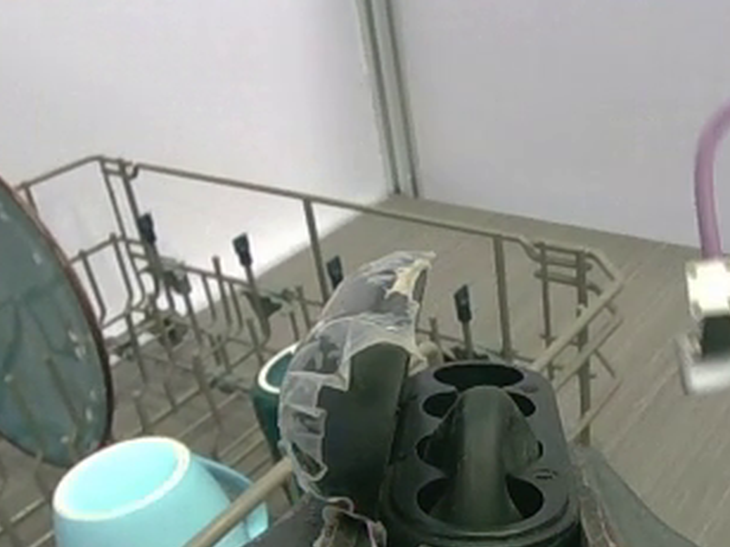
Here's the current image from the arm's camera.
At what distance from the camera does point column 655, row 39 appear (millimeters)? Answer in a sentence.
The scene depth at point column 655, row 39 is 799 millimeters.
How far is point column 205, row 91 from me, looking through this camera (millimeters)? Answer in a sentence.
Point column 205, row 91 sits 868 millimeters from the camera.
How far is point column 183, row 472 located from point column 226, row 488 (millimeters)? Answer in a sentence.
distance from point column 183, row 472 to point column 226, row 488 is roughly 68 millimeters
